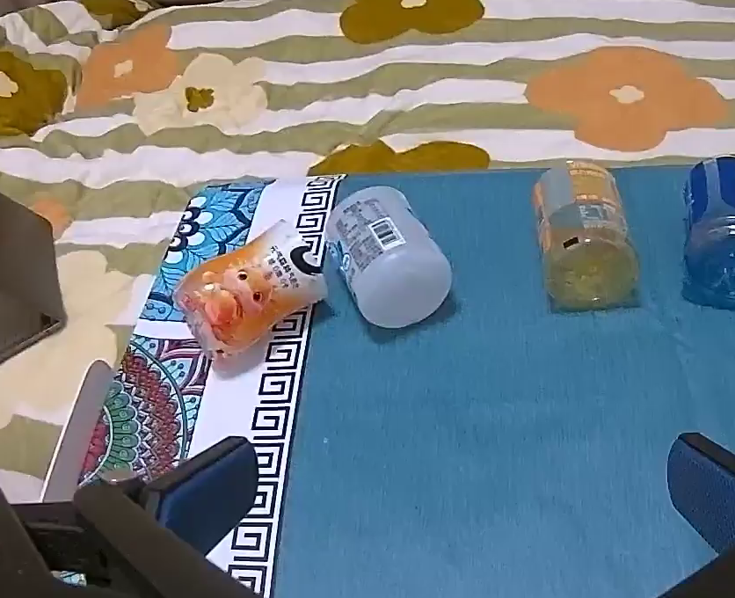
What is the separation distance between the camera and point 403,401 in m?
0.373

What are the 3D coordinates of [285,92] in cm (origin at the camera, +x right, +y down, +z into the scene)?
(-14.0, -33.2, 102.7)

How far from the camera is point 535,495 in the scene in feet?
1.053

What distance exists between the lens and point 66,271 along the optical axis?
0.816 m

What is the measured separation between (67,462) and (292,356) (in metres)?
0.155

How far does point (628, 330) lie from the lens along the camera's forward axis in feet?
1.238

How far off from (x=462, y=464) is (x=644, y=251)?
198mm

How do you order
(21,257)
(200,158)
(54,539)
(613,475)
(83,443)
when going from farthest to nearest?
(200,158), (21,257), (83,443), (613,475), (54,539)

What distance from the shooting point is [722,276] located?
357 millimetres

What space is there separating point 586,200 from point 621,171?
129mm

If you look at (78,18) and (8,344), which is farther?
(78,18)

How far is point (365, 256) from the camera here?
14.93 inches

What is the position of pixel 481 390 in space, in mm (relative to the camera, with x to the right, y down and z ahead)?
(65, 53, 369)

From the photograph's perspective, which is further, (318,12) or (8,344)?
(318,12)

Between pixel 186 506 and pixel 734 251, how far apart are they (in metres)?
0.346

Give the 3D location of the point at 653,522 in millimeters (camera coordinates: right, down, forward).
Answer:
(142, 115, 295)

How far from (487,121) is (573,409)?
599mm

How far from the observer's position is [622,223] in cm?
36.7

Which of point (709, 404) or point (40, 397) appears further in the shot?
point (40, 397)

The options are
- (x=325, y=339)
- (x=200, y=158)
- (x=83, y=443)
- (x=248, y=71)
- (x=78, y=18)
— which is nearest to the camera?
(x=83, y=443)

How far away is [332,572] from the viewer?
1.022 feet

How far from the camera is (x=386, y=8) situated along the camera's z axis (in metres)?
1.121

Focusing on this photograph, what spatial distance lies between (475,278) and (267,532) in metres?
0.210
